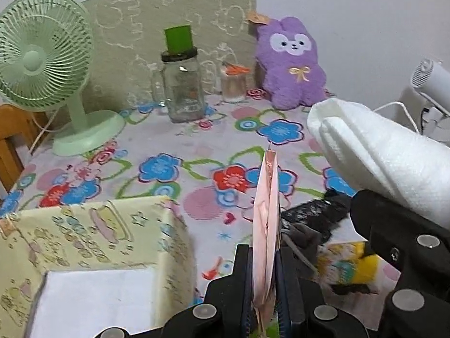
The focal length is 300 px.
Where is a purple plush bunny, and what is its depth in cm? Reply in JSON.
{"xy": [290, 66], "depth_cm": 58.3}
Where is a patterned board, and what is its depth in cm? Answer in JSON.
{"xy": [180, 18], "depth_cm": 58.6}
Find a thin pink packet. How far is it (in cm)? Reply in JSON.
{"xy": [267, 221], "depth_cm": 12.2}
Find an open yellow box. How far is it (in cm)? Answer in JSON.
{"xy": [74, 274], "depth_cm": 27.5}
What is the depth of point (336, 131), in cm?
10.0
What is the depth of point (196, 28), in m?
0.608
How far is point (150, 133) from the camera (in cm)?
55.5
